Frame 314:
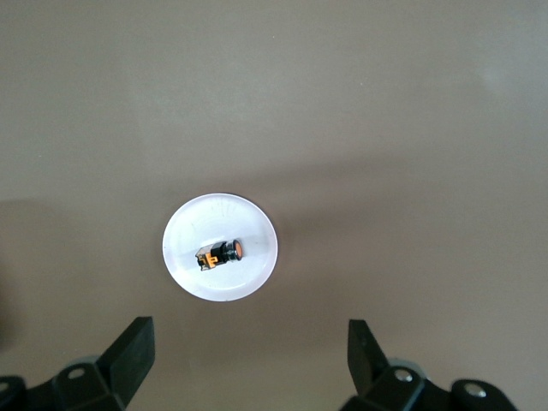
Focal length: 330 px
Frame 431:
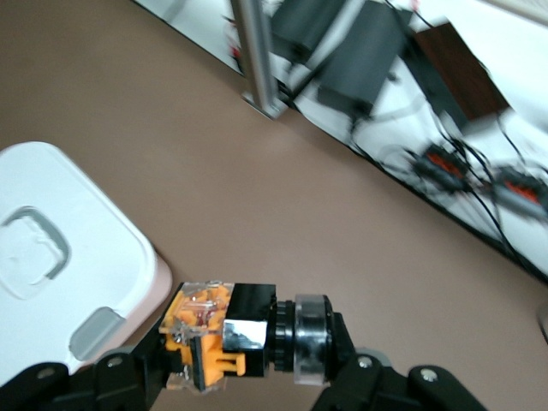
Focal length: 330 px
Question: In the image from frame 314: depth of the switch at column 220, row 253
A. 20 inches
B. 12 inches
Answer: A

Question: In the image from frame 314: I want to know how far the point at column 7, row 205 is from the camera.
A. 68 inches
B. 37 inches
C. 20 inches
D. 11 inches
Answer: C

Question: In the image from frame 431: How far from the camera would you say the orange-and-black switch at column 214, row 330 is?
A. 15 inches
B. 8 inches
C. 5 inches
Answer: C

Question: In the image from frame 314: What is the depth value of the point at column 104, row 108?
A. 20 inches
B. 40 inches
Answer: A

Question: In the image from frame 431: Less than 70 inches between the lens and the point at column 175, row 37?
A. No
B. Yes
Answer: B

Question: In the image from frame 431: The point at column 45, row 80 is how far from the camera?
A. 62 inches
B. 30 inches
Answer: B

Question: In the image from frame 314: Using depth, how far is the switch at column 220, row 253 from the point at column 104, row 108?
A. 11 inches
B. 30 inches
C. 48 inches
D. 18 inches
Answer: A

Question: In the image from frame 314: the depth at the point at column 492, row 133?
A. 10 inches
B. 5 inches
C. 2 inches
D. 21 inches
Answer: D

